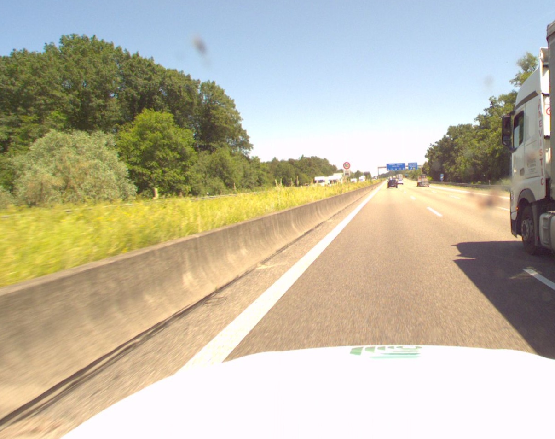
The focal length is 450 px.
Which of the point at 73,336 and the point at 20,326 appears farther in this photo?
the point at 73,336

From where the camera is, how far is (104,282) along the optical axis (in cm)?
464

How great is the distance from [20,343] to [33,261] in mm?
1195

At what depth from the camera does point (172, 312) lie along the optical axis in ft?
18.1

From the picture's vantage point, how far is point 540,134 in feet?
23.4

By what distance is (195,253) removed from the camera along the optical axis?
259 inches

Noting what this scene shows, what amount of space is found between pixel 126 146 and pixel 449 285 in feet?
201

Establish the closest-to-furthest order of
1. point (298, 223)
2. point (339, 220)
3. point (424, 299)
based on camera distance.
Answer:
point (424, 299) → point (298, 223) → point (339, 220)

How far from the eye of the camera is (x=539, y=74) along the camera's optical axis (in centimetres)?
708

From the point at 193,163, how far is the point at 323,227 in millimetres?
52448

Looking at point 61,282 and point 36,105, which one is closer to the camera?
point 61,282

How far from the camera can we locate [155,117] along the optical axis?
63.6 meters

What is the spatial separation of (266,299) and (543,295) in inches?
144

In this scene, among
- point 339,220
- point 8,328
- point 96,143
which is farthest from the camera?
point 96,143

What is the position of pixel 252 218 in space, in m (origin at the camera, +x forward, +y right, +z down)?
(10.15, -0.41, -0.05)

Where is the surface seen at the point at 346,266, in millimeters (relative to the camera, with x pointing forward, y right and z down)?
(8236, 1334, 854)

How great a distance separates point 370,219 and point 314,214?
11.3ft

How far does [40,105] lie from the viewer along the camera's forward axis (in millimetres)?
72727

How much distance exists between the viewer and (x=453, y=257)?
8535 mm

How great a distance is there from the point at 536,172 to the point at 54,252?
7.39m

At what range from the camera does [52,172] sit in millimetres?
48641

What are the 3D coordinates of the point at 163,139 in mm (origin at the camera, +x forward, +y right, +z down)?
(67848, -15154, -11314)

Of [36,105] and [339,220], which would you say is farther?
[36,105]
